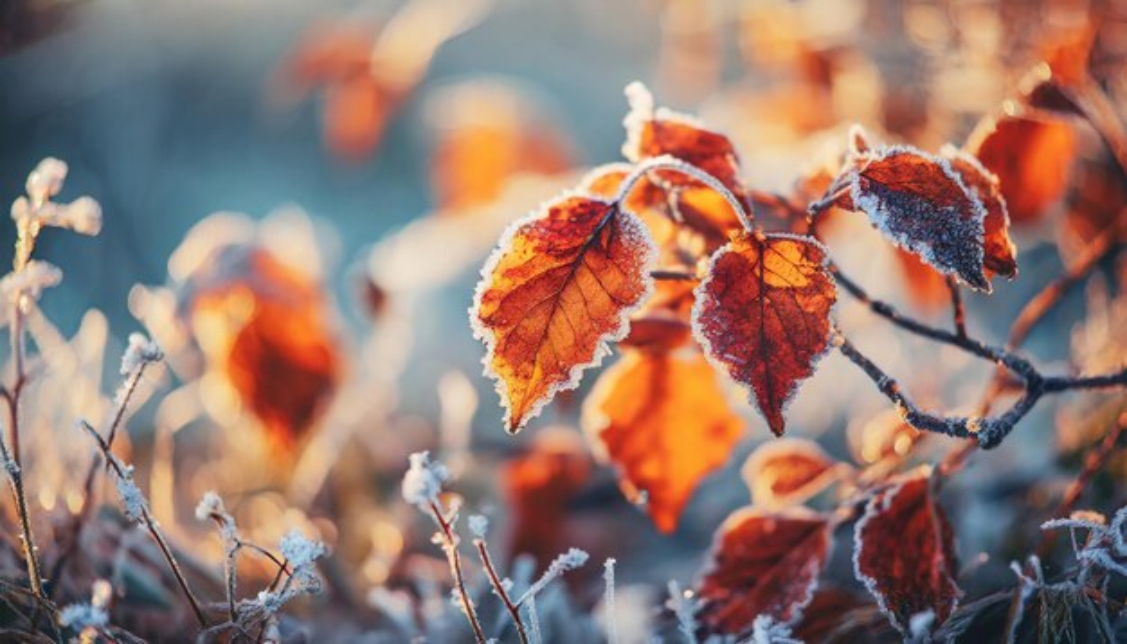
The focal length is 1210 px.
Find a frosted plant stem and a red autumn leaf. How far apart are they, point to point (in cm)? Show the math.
Frosted plant stem: pixel (92, 477), depth: about 28.4 cm
Red autumn leaf: pixel (558, 297), depth: about 23.2 cm
Gap in the image plane: about 11.8 cm
Depth gap = 28.4 - 23.2 = 5.2 cm
Straight-line distance = sqrt(gap in the image plane^2 + depth gap^2) = sqrt(11.8^2 + 5.2^2) = 12.9 cm
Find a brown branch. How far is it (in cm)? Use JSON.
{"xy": [150, 526], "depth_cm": 25.1}
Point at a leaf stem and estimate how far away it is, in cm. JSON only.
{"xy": [690, 173], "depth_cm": 23.1}
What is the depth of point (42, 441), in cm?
34.9
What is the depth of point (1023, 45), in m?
0.405
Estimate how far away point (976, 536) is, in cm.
36.1
